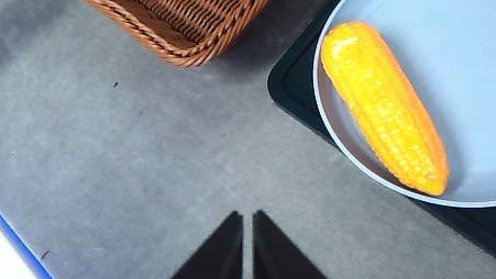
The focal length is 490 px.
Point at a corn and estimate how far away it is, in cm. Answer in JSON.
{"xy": [364, 71], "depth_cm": 33.5}
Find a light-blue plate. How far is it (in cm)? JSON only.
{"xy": [482, 22], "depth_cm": 36.8}
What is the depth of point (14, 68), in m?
0.503
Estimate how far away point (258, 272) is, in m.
0.098
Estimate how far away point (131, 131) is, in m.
0.433
